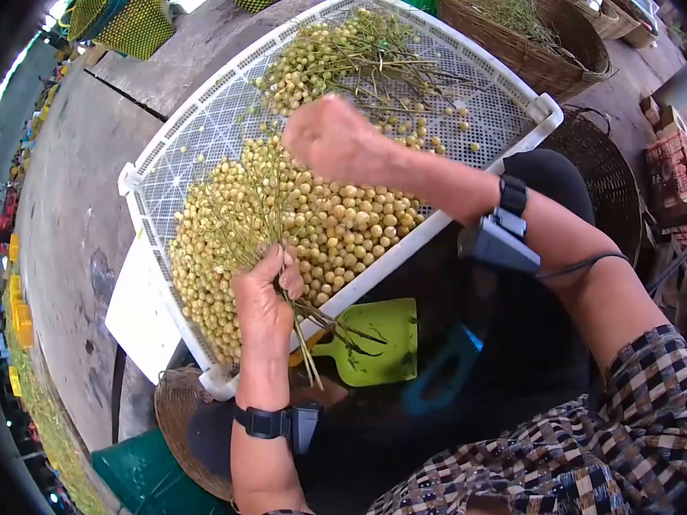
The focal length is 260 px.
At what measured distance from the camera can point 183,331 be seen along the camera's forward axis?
1.358 ft

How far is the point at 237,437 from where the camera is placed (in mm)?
240

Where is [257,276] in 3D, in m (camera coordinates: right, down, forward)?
(-0.091, 0.020, 0.267)

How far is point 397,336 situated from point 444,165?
58.1cm

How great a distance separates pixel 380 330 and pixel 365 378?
14.4 centimetres

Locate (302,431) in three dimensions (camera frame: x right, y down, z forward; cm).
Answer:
(-4.9, 19.7, 24.9)

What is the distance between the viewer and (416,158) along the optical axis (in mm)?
193

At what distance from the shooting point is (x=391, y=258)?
0.35 meters

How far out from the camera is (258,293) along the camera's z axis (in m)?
0.26

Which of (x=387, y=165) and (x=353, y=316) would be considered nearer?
(x=387, y=165)

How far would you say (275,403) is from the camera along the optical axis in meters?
0.25

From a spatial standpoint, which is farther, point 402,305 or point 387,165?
point 402,305

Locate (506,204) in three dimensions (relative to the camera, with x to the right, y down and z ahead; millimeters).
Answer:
(129, -43, 179)

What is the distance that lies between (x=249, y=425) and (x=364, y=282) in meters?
0.24

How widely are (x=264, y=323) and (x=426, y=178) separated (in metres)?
0.21

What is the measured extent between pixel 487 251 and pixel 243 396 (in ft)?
0.91

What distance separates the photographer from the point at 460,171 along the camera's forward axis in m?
0.19

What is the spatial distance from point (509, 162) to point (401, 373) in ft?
1.95

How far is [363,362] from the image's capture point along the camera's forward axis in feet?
2.29

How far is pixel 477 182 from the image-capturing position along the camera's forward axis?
0.601 ft
